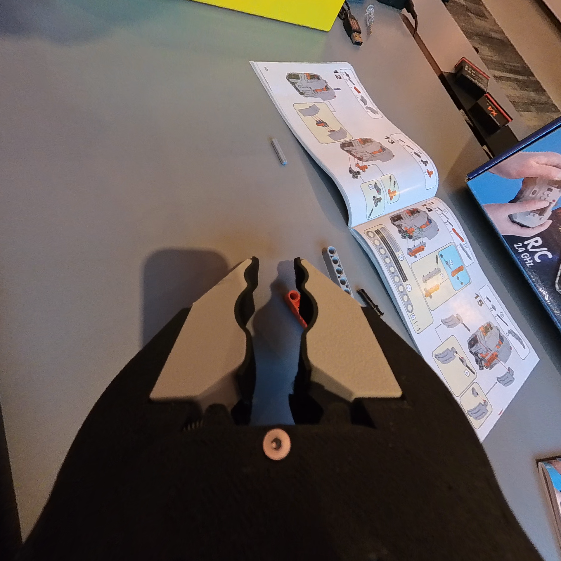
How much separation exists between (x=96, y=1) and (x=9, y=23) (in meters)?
0.065

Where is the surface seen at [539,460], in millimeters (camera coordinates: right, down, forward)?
(202, 141, 184)

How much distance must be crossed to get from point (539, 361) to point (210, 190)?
1.078ft

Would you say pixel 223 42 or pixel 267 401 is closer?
pixel 267 401

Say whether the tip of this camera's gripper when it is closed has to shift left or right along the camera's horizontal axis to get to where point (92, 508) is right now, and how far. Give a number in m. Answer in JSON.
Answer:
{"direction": "left", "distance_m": 0.032}

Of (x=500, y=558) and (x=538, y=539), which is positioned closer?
(x=500, y=558)

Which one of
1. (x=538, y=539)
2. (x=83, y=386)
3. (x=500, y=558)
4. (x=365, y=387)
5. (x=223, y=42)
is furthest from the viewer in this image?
(x=223, y=42)

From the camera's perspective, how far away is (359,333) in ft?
0.270

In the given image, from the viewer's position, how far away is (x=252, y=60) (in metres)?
0.219

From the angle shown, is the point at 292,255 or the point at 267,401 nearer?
the point at 267,401

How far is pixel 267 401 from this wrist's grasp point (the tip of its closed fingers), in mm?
85

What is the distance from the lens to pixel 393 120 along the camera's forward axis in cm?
26.6

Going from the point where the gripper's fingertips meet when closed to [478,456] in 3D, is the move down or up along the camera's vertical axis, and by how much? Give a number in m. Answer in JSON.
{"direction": "down", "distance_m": 0.052}

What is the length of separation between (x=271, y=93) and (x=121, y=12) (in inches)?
5.01

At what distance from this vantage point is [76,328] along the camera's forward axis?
116mm

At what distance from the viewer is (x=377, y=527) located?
40 millimetres

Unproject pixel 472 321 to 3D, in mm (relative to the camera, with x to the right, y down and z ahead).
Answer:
(168, 36, 206)

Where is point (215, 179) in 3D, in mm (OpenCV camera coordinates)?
(-46, -72, 168)

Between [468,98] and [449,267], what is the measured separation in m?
0.329

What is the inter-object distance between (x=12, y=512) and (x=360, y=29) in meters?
0.489

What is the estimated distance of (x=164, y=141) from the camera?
6.43 inches

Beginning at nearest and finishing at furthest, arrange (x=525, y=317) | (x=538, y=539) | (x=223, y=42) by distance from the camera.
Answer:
(x=538, y=539) → (x=223, y=42) → (x=525, y=317)

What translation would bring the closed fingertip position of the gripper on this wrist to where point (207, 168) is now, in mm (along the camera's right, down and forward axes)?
(-51, -67, 15)

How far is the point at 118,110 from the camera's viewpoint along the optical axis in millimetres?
159

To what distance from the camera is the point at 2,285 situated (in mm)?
111

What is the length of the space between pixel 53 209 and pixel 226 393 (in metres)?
0.143

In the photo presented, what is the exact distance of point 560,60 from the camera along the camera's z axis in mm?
3439
